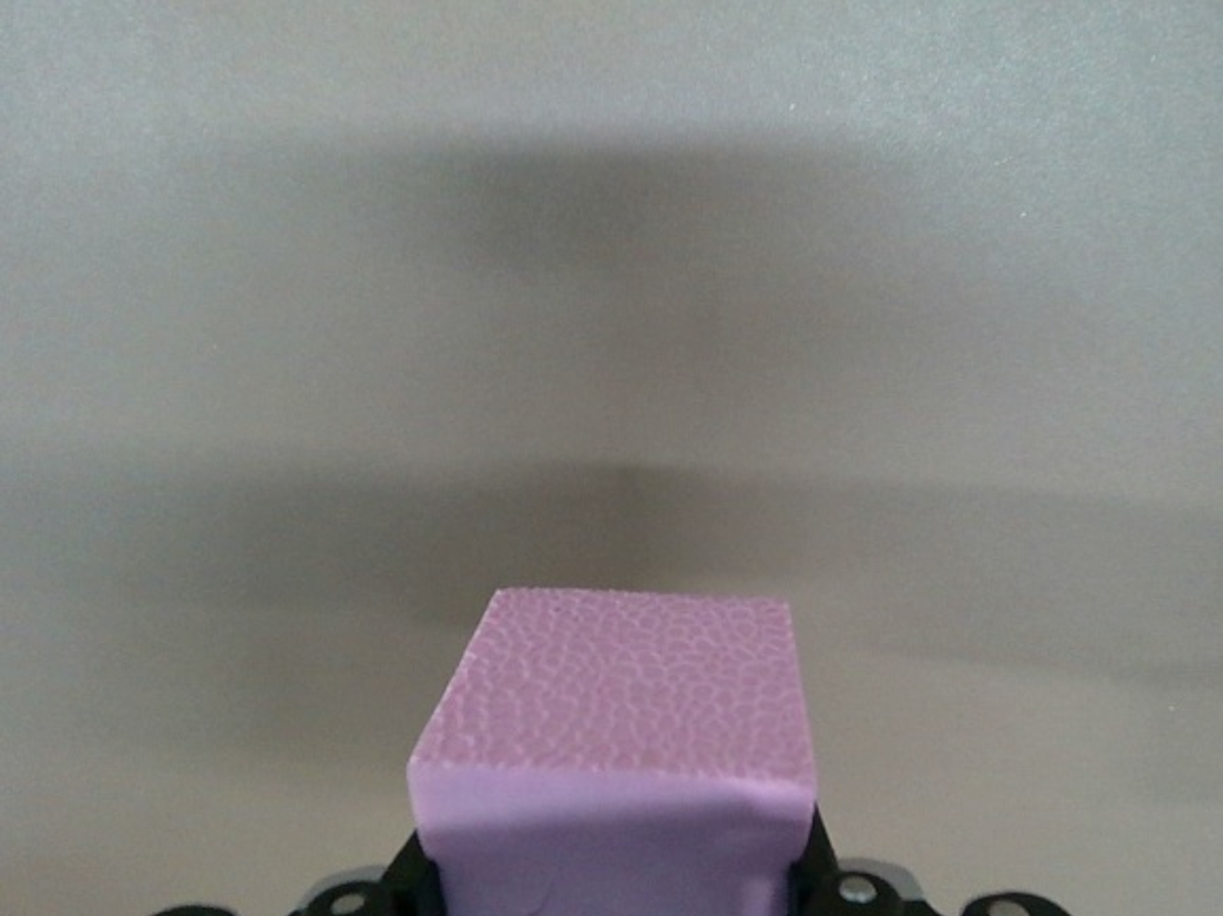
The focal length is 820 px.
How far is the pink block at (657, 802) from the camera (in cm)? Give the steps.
True size ≈ 5.9 cm
Endpoints: (413, 802), (813, 802)
Size in the image = 813 - 413 = 400 px
Depth = focal length * true size / size in the image = 820 * 5.9 / 400 = 12.1 cm
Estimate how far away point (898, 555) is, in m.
0.28
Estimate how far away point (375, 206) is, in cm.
24.7
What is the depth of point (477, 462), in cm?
27.9
